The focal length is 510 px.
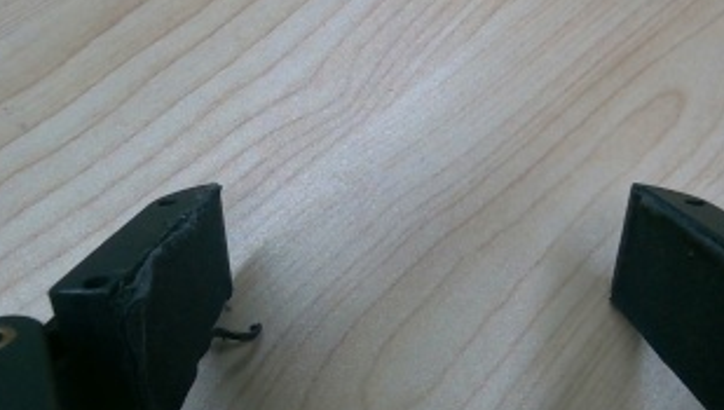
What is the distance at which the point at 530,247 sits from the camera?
10.3cm

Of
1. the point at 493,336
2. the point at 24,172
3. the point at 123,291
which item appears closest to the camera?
the point at 123,291

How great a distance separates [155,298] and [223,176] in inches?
1.98

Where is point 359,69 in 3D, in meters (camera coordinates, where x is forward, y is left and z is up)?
(0.127, 0.000, 0.033)

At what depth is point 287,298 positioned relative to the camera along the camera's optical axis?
100 mm

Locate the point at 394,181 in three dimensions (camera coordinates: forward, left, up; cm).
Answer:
(11.2, -0.7, 0.5)

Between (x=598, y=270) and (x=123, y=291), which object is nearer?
(x=123, y=291)

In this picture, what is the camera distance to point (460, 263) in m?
0.102

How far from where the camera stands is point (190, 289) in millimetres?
76

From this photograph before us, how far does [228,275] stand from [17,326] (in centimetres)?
3.8

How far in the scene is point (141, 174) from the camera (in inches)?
4.52

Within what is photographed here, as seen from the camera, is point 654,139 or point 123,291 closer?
point 123,291

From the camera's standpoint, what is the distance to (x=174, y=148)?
11.8 cm

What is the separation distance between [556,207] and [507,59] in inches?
1.64

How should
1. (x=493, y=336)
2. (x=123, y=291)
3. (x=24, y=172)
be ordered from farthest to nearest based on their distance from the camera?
1. (x=24, y=172)
2. (x=493, y=336)
3. (x=123, y=291)

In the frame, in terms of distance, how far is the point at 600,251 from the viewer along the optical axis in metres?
0.102

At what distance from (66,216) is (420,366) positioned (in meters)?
0.080

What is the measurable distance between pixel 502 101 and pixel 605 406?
0.229 ft

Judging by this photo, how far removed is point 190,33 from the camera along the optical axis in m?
0.134

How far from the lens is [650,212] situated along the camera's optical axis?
76 millimetres

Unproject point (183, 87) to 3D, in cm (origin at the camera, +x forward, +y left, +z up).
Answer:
(12.6, 4.3, 2.8)

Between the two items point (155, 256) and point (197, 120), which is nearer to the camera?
point (155, 256)
